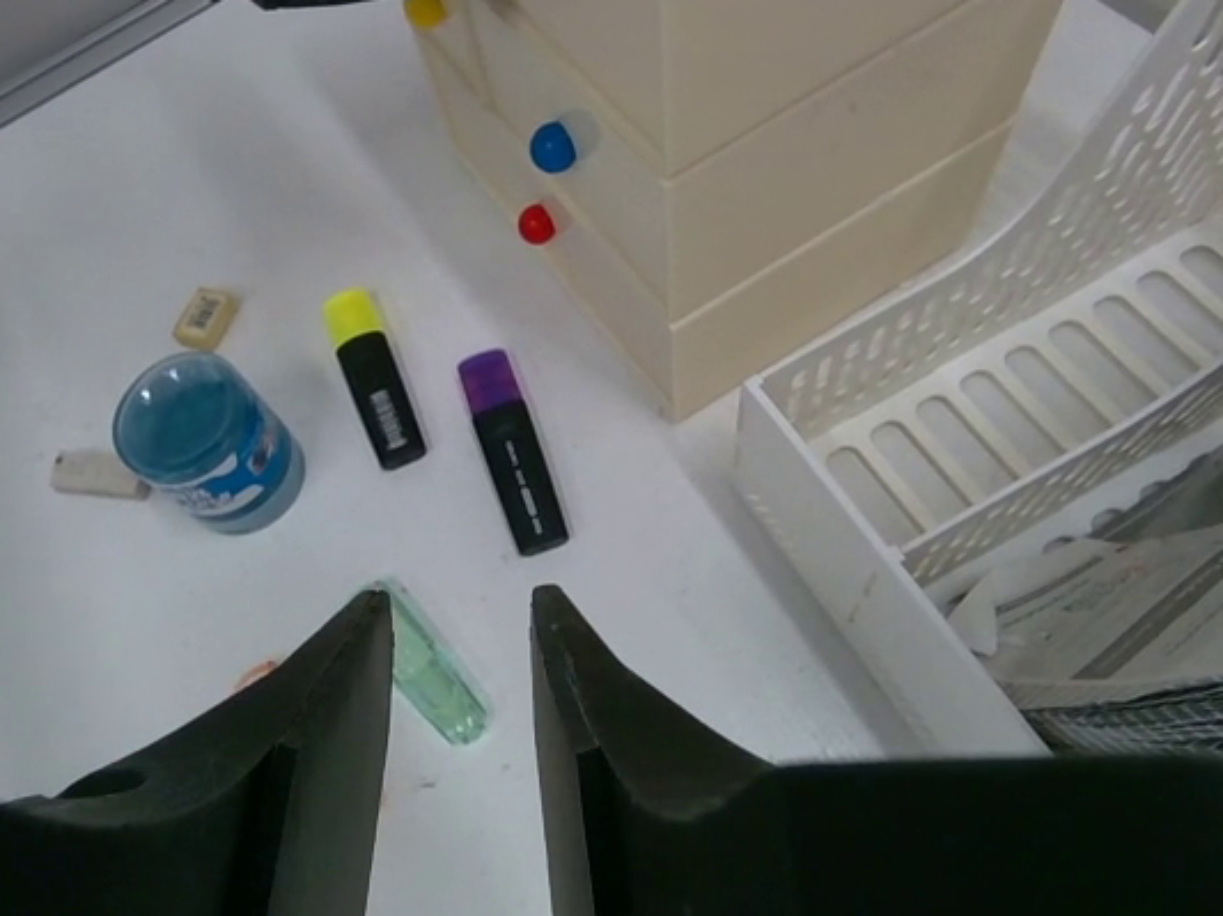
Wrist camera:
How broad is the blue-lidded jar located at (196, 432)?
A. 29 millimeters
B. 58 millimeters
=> B
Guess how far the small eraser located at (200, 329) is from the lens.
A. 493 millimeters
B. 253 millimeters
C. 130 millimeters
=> A
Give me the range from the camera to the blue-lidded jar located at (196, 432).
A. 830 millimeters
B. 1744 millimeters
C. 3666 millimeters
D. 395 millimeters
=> D
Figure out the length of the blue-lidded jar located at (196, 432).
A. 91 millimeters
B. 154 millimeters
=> A
